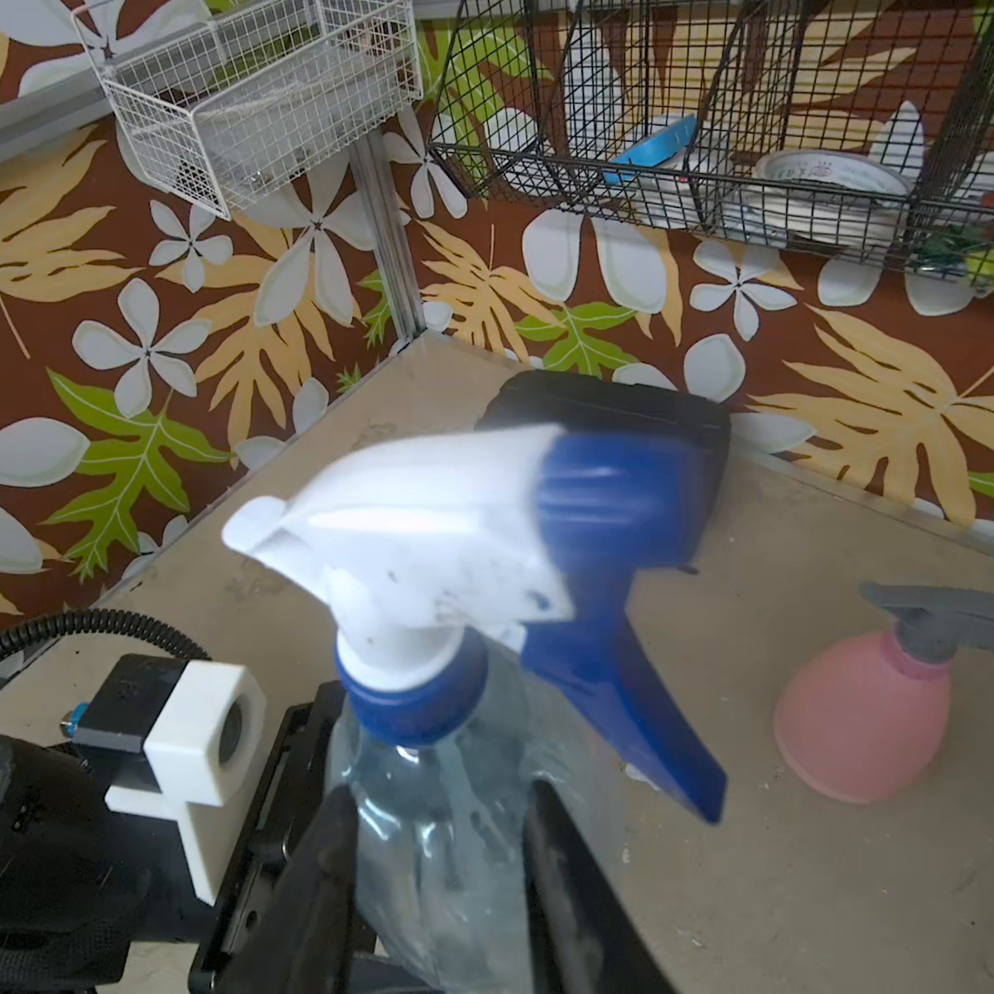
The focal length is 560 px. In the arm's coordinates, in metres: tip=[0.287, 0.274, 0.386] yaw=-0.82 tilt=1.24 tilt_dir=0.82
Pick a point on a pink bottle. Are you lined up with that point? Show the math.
Pink bottle: pixel (866, 706)
Spot straight below the gripper: below the image
Error right in the image ≈ 0.206 m
Error up in the image ≈ 0.120 m
Image right, in the arm's axes = (cos(yaw), sin(yaw)) = (cos(-0.82), sin(-0.82)) = (0.682, -0.731)
Image up, in the arm's axes = (-sin(yaw), cos(yaw)) = (0.731, 0.682)
Move = error right × image right + error up × image up = 0.206 × (0.682, -0.731) + 0.120 × (0.731, 0.682) = (0.228, -0.069) m
New position = tip + move = (0.287, 0.274) + (0.228, -0.069) = (0.515, 0.205) m
Length of the move = √(0.228² + (-0.069)²) = 0.238 m
Lined up (within 0.02 m)? 0.238 ≥ 0.02, so no
